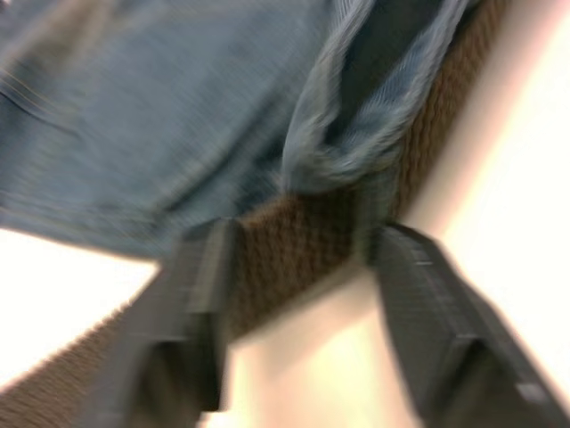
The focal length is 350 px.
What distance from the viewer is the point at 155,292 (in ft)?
0.212

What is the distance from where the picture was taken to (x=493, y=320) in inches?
2.38

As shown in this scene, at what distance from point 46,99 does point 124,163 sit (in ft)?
0.354

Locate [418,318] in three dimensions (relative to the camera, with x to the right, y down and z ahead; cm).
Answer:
(2.6, 2.1, 6.8)

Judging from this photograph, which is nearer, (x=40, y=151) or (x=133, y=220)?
(x=133, y=220)

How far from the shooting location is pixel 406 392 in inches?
2.83

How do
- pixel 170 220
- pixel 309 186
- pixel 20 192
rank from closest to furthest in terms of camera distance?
pixel 309 186
pixel 170 220
pixel 20 192

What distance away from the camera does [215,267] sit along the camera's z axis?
69 mm

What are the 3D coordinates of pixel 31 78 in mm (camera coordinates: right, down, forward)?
(-164, -87, 223)

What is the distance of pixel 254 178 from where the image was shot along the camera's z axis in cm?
11.6

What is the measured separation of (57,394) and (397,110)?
0.124 meters

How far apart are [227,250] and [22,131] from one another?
0.693 ft

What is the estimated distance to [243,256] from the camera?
89 mm

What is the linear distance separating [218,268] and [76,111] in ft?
0.591

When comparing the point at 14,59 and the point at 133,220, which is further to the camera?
the point at 14,59

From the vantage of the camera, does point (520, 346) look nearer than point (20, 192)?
Yes

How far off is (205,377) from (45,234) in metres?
0.162

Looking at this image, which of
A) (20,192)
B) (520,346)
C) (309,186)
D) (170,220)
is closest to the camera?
(520,346)

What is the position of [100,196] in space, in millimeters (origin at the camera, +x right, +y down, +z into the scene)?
(-83, -7, 156)

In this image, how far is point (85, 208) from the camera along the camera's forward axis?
0.160 metres

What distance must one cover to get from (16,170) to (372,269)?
0.213 m

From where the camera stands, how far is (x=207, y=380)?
64mm

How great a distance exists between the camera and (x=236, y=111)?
0.128 m
